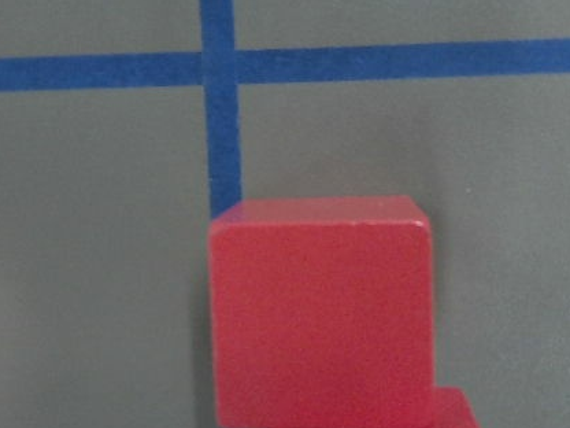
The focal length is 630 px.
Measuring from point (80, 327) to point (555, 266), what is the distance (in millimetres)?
147

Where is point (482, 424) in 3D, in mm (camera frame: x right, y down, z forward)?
(61, 65, 197)

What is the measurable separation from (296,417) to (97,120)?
106mm

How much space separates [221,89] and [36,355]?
0.102m

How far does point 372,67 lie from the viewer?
18.3 cm

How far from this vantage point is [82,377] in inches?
8.15

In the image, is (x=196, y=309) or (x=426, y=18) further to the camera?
(x=196, y=309)

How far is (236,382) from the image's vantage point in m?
0.147

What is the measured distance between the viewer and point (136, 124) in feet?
0.632

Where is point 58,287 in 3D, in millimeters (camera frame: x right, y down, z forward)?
(-70, 23, 203)

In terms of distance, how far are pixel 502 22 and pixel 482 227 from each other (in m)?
0.060

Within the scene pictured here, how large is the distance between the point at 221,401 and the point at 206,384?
5.6cm

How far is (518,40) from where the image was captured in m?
0.178

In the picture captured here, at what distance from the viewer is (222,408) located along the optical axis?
5.88 inches

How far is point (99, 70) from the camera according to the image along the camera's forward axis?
0.191 m

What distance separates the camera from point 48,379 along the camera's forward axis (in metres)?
0.208

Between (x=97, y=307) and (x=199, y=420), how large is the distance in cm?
4.7

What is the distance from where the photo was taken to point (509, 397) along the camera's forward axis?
0.639 feet

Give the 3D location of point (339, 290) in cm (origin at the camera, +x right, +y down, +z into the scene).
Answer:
(1.2, 1.7, 14.1)
